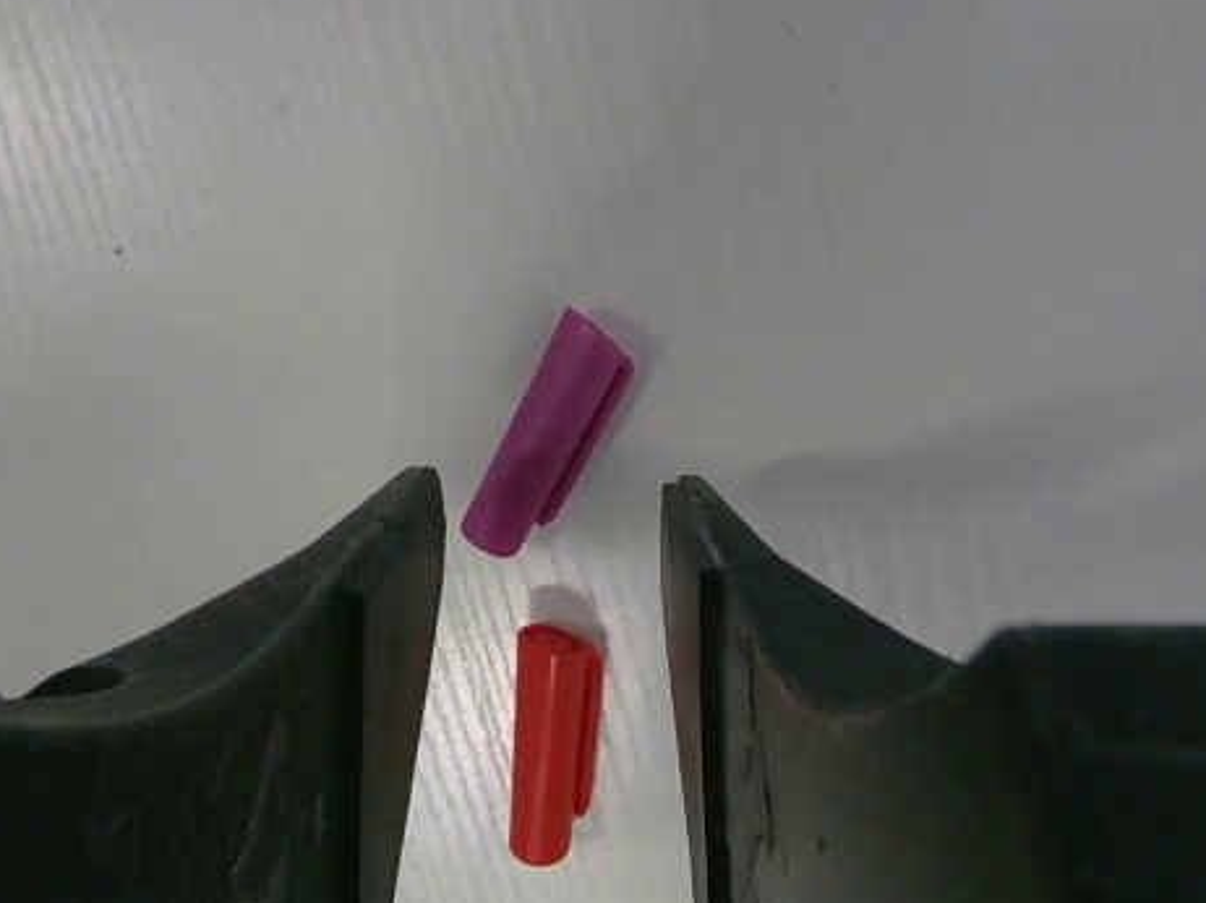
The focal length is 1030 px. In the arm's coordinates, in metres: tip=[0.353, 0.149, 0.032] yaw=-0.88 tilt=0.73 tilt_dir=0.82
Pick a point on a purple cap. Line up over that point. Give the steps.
Purple cap: pixel (580, 377)
Where the gripper would land: (585, 453)
Gap right in the picture ≈ -0.001 m
Gap up in the picture ≈ 0.013 m
Picture right, in the arm's axes = (cos(yaw), sin(yaw)) = (cos(-0.88), sin(-0.88)) = (0.637, -0.771)
Picture up, in the arm's axes = (-sin(yaw), cos(yaw)) = (0.771, 0.637)
Move = gap right × picture right + gap up × picture up = -0.001 × (0.637, -0.771) + 0.013 × (0.771, 0.637) = (0.009, 0.009) m
Target = tip + move = (0.353, 0.149) + (0.009, 0.009) = (0.362, 0.158) m
Distance to move = √(0.009² + 0.009²) = 0.013 m
Lined up already (within 0.02 m)? 0.013 < 0.02, so yes
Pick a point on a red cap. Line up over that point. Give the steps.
Red cap: pixel (557, 700)
Where the gripper would land: (585, 453)
Gap right in the picture ≈ -0.004 m
Gap up in the picture ≈ -0.043 m
Picture right, in the arm's axes = (cos(yaw), sin(yaw)) = (cos(-0.88), sin(-0.88)) = (0.637, -0.771)
Picture up, in the arm's axes = (-sin(yaw), cos(yaw)) = (0.771, 0.637)
Move = gap right × picture right + gap up × picture up = -0.004 × (0.637, -0.771) + (-0.043) × (0.771, 0.637) = (-0.036, -0.024) m
Target = tip + move = (0.353, 0.149) + (-0.036, -0.024) = (0.317, 0.125) m
Distance to move = √((-0.036)² + (-0.024)²) = 0.043 m
Lined up already (within 0.02 m)? 0.043 ≥ 0.02, so no
